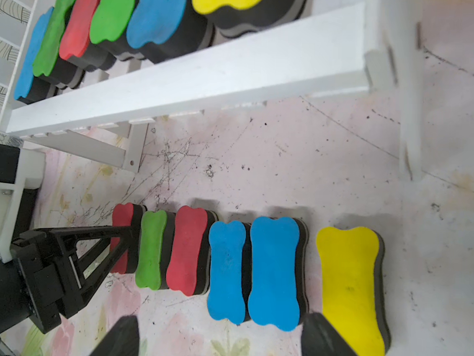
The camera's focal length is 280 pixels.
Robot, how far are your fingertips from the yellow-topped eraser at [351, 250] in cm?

11 centimetres.

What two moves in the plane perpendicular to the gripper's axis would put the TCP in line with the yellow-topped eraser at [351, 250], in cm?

8 centimetres to the right and 3 centimetres down.

